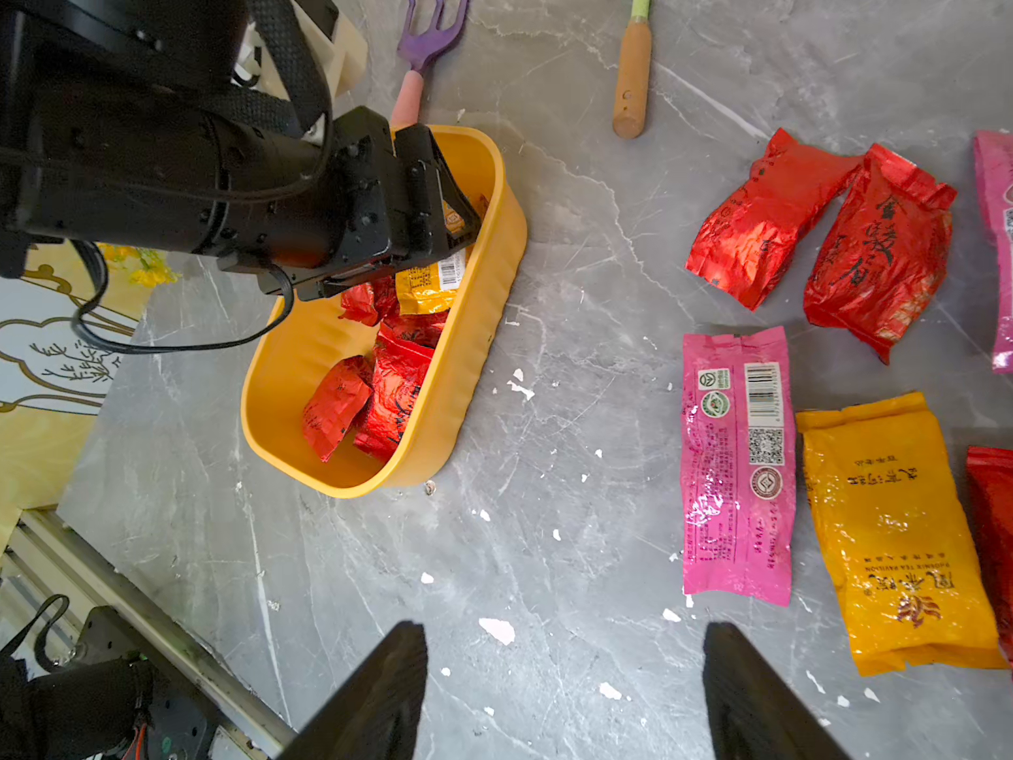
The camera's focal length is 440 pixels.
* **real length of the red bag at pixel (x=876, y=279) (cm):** 8.8
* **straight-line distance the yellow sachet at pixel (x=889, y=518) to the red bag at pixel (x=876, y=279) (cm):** 10.9
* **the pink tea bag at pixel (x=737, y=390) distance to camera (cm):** 23.0
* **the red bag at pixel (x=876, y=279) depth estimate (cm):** 22.1
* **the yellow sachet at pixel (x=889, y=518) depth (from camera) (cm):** 19.5
